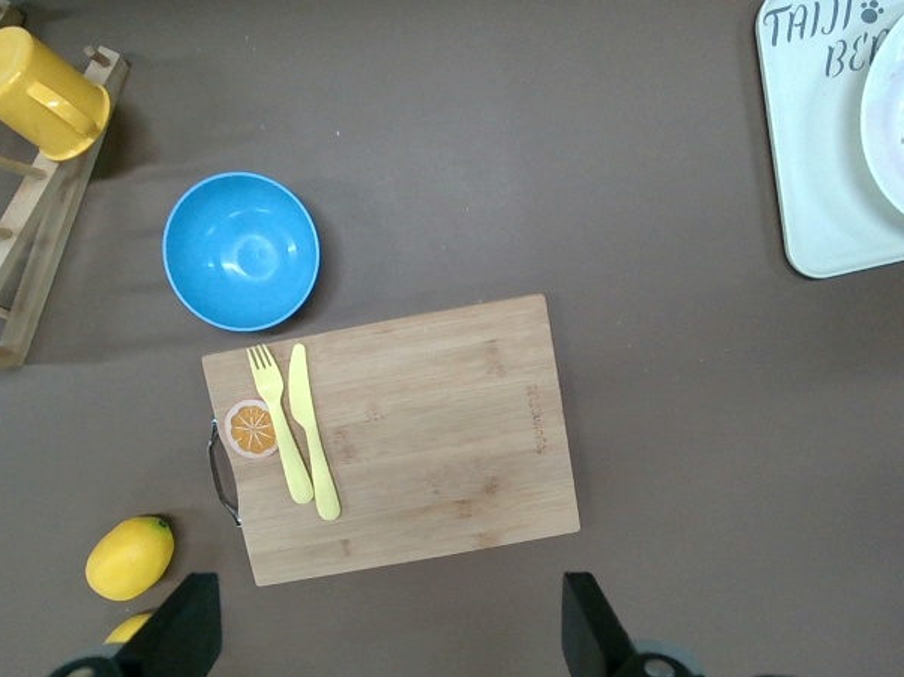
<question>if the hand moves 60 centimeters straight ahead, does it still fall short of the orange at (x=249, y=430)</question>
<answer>nope</answer>
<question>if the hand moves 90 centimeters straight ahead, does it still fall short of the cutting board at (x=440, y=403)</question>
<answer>nope</answer>
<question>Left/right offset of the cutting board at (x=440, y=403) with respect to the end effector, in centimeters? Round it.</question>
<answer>2 centimeters to the right</answer>
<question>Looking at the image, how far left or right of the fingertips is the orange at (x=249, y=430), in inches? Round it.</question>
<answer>6 inches to the left</answer>
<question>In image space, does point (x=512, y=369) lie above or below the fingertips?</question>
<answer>above</answer>
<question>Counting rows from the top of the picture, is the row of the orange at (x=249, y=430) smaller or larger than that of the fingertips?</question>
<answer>smaller</answer>
